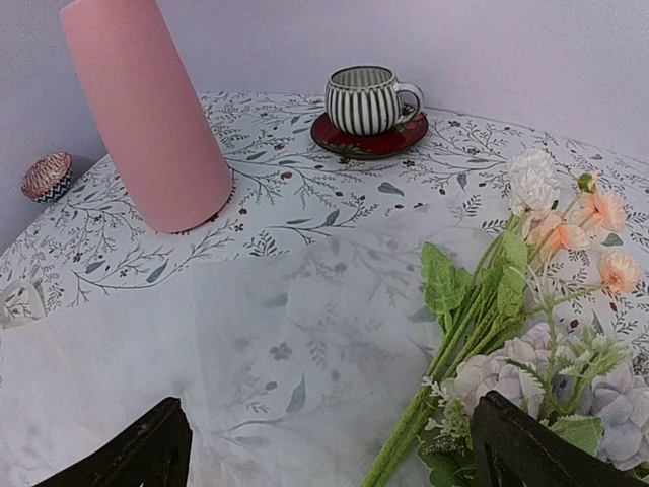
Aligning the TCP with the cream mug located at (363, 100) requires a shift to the right.
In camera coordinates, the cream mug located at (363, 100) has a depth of 388 mm.
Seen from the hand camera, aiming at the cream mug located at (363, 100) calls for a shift up.
